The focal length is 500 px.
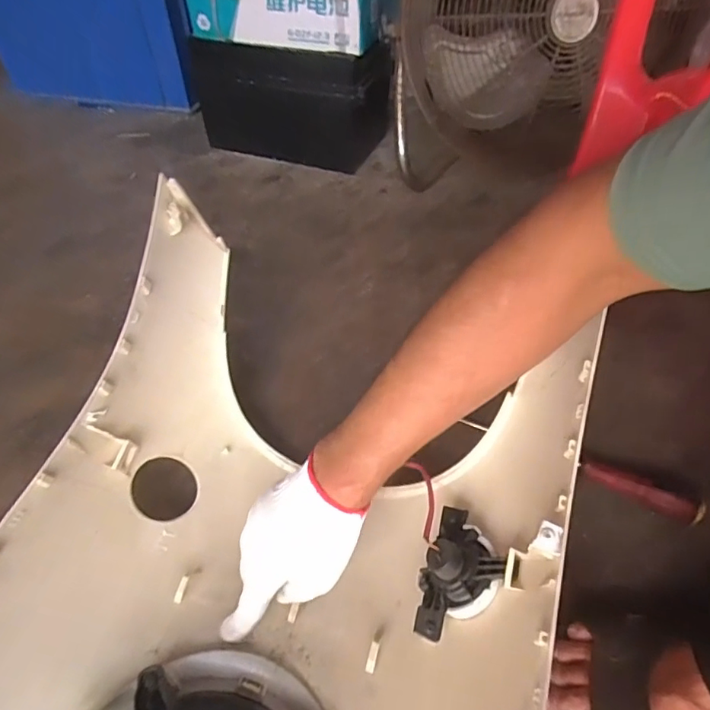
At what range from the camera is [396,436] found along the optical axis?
13.07 inches

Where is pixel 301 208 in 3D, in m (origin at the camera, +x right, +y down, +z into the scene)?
(-0.097, -0.268, 0.923)

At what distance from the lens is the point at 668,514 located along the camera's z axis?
19.61 inches

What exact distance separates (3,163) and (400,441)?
1.115 metres

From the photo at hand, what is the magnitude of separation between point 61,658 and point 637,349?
0.694 meters

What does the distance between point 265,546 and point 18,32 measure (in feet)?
4.477

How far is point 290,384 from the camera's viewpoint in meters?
0.620

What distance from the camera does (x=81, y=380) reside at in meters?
0.638

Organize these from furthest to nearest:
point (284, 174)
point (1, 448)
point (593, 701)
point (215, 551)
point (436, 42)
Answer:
point (284, 174), point (436, 42), point (1, 448), point (215, 551), point (593, 701)

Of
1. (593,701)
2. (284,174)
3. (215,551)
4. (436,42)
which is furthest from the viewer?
(284,174)

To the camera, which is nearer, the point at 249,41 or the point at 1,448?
the point at 1,448

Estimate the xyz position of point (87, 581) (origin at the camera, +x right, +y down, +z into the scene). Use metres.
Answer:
(-0.213, 0.179, 0.400)

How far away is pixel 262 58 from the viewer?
0.890m

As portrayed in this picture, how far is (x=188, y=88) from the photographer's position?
115.7cm

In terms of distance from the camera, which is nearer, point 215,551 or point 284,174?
point 215,551

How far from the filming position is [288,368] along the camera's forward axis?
2.103 feet

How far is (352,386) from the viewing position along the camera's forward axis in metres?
0.614

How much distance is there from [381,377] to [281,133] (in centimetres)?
86.5

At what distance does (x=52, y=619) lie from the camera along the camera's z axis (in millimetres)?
373

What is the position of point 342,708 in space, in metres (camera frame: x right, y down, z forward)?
(-0.009, 0.261, 0.373)

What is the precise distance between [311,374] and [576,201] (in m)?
0.420

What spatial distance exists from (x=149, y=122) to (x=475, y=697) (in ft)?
4.169

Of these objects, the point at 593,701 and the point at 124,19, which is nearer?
the point at 593,701
